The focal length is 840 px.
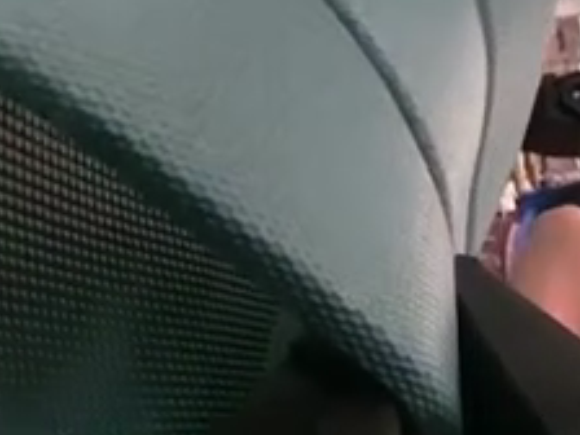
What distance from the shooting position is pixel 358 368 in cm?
7.3

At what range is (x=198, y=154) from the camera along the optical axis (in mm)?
73

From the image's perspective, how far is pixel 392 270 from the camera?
0.08 m

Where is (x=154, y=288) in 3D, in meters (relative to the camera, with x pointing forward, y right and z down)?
(0.137, -0.021, 0.011)

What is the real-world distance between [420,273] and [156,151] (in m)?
0.03

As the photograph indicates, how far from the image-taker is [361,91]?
0.276ft

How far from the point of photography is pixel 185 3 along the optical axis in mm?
76

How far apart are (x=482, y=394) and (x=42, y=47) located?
1.92 inches

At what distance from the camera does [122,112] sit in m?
0.07

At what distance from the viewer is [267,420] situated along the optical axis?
6.5 cm

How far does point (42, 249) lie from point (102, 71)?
61 millimetres

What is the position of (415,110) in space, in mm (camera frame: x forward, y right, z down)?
(88, 13, -12)

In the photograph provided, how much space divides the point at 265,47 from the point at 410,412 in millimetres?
36

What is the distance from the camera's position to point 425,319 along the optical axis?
0.08 metres

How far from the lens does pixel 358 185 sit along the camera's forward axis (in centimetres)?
8.1

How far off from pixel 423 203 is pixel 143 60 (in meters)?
0.03

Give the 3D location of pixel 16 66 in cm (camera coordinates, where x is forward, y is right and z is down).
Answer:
(6.8, -2.2, -1.2)
